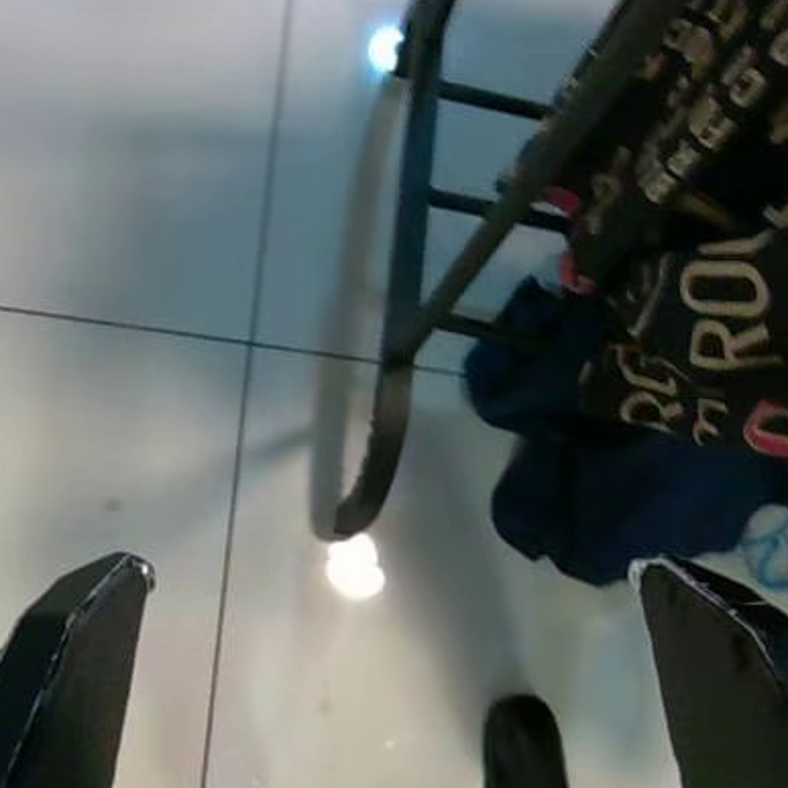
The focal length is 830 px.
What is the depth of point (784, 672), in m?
0.079
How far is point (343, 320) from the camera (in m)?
0.690
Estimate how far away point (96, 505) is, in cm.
62.4
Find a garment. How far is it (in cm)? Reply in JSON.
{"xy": [581, 477], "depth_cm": 70.4}
